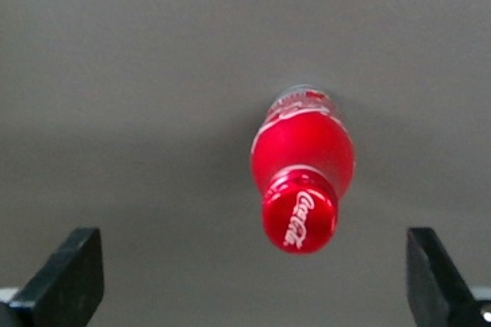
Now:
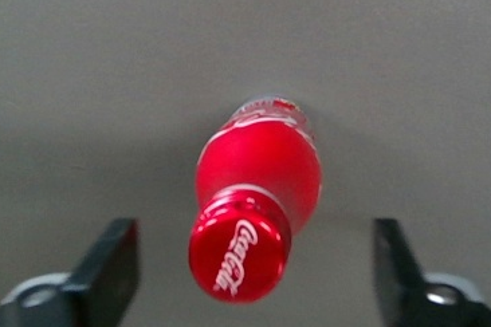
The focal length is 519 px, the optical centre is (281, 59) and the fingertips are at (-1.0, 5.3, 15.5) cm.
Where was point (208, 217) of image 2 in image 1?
[274, 192]
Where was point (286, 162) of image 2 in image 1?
[326, 145]
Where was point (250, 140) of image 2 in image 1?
[295, 129]
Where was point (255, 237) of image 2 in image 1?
[312, 204]
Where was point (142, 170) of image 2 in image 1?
[195, 161]
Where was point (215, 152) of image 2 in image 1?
[267, 141]
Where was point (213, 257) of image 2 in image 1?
[282, 221]
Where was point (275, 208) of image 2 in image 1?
[324, 181]
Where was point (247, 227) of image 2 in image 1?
[306, 197]
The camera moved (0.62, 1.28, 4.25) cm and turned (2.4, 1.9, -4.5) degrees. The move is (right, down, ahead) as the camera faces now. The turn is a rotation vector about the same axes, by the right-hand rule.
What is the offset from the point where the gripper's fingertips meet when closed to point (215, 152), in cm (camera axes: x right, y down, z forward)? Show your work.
Same point in image 1: (267, 141)
Lens distortion: small
Without the rotation = (267, 141) rotated by (-2.4, -1.9, 4.5) degrees = (242, 162)
Parallax in x = 242 - 215 = 27 px
Pixels from centre = 242 - 281 = -39 px
Depth = (focal length * move right - pixels from centre * move ahead) / parallax = (519 * 0.62 - (-39) * 4.25) / 27 = (321.78 - (-165.75)) / 27 = 487.53 / 27 = 18.1 cm
Right of the camera = (x - centre x) * depth / focal length = (215 - 281) * 18.1 / 519 = -2.3 cm
Down from the camera = (y - centre y) * depth / focal length = (152 - 59) * 18.1 / 519 = 3.2 cm
From the fingertips = (right, down, depth) - fingertips = (-2.3, 3.2, 18.1) - (-1.0, 5.3, 15.5) = (-1.3, -2.1, 2.6) cm
Between the fingers? no
